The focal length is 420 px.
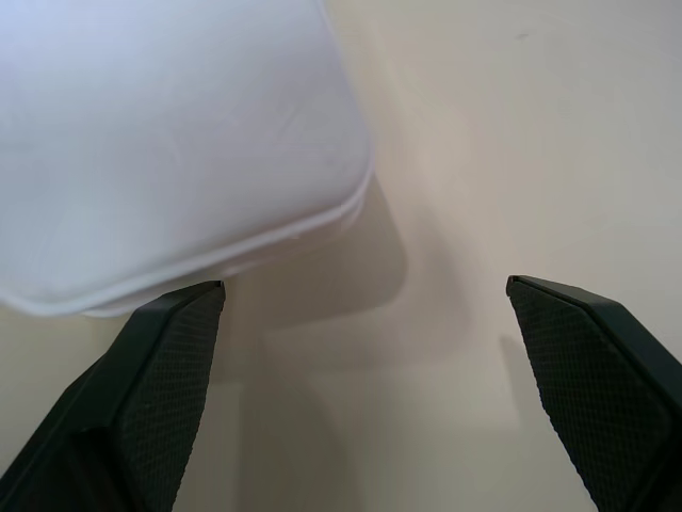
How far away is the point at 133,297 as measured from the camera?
89 millimetres

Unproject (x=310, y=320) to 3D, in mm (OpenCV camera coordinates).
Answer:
(-6, 17, 111)

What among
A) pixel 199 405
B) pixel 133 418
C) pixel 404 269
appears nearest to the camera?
pixel 133 418

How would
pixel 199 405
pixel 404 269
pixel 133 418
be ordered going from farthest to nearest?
pixel 404 269 → pixel 199 405 → pixel 133 418

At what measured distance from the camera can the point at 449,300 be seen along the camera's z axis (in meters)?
0.126

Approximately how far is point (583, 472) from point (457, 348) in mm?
50

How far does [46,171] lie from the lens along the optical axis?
9.5 centimetres

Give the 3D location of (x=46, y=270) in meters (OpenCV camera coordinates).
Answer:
(-0.061, 0.003, 0.088)

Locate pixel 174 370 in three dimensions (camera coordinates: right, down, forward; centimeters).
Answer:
(-2.7, 1.9, 7.0)

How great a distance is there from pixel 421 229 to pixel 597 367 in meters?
0.071

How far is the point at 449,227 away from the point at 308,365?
0.064 meters

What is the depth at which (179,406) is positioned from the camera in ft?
0.235

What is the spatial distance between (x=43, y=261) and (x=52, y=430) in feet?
0.153

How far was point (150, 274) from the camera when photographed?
89 mm

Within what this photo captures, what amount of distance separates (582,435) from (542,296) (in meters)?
0.027

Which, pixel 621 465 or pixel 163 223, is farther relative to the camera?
pixel 163 223

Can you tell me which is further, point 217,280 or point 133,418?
point 217,280

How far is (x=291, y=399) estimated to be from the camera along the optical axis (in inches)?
4.05

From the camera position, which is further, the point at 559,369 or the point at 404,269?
the point at 404,269

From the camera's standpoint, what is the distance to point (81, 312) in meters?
0.087

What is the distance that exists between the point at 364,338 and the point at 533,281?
0.046 m

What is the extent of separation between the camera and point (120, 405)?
0.056 metres

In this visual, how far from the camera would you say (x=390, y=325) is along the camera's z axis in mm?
119
